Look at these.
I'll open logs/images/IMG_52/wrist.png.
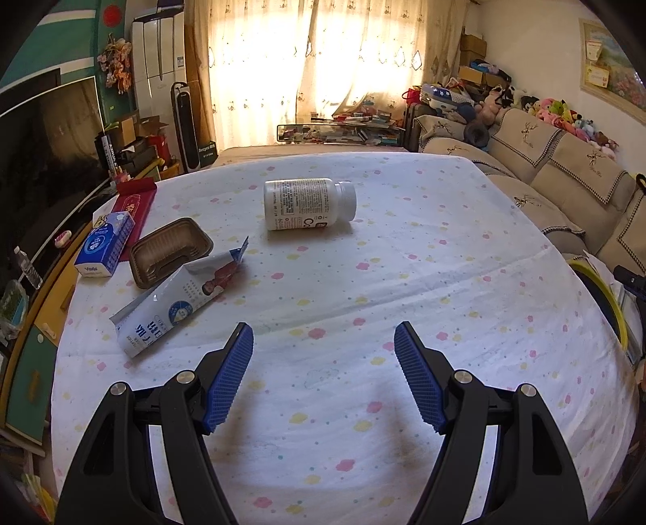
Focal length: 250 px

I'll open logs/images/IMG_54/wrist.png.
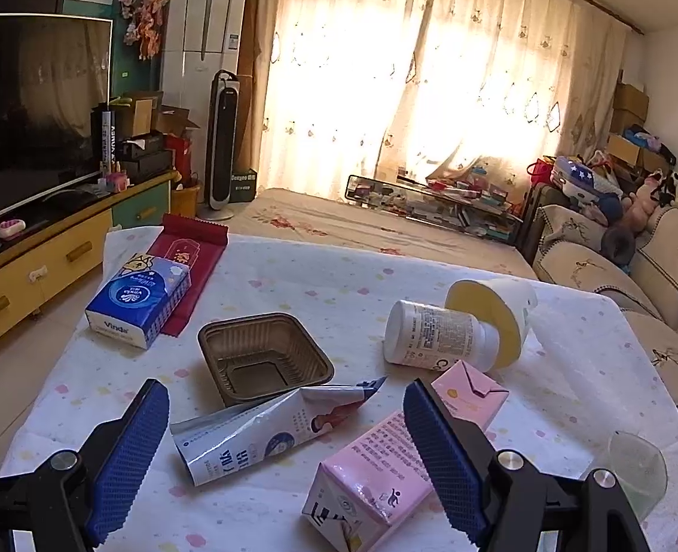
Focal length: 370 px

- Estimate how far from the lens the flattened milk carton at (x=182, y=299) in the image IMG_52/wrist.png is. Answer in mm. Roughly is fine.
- roughly 150mm
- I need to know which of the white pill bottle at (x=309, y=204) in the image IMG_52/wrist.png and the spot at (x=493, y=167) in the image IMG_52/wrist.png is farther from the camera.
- the spot at (x=493, y=167) in the image IMG_52/wrist.png
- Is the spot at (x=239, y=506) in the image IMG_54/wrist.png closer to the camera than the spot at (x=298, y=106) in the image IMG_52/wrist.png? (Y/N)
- Y
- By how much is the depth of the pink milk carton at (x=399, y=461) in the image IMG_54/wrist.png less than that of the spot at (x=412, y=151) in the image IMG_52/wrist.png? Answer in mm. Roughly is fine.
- 1947mm
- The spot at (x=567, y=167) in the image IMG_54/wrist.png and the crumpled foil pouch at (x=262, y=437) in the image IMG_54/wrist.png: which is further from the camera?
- the spot at (x=567, y=167) in the image IMG_54/wrist.png
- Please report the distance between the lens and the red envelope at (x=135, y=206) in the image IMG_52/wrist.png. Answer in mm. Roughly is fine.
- roughly 242mm
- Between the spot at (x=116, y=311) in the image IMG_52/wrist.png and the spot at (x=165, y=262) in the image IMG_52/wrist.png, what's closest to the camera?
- the spot at (x=116, y=311) in the image IMG_52/wrist.png
